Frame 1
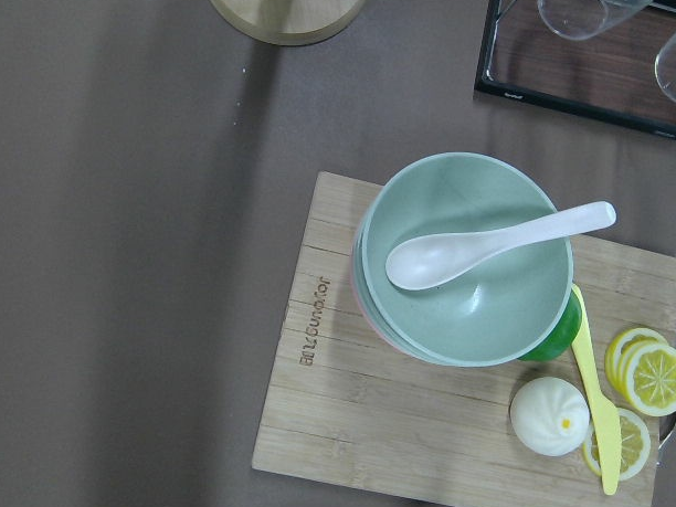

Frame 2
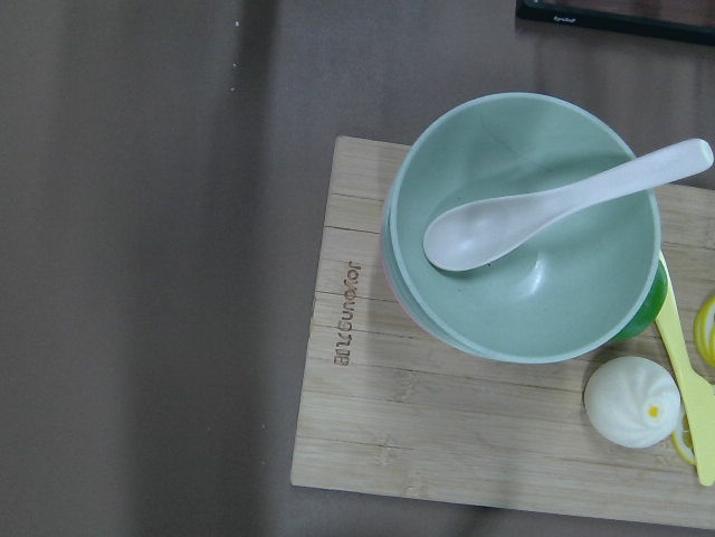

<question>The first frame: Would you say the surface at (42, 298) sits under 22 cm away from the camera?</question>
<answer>No.</answer>
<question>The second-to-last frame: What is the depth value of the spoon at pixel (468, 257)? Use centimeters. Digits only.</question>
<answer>35</answer>
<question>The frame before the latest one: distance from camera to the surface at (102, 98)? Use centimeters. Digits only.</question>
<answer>42</answer>
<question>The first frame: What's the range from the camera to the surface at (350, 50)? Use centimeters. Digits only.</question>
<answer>44</answer>
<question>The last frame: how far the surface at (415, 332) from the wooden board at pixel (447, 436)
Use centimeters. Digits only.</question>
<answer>7</answer>
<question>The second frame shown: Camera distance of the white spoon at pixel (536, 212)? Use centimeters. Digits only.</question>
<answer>28</answer>
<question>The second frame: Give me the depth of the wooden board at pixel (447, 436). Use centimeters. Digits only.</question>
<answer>36</answer>
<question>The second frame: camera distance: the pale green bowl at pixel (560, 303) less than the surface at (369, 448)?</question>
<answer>Yes.</answer>
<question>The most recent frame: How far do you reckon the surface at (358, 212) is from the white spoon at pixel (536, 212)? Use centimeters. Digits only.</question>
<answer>12</answer>
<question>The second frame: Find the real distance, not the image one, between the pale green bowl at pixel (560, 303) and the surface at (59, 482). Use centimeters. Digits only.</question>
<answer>34</answer>
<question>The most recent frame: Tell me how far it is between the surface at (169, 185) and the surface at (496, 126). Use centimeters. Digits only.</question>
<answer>22</answer>
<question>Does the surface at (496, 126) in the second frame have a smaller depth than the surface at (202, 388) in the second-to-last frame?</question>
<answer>Yes.</answer>
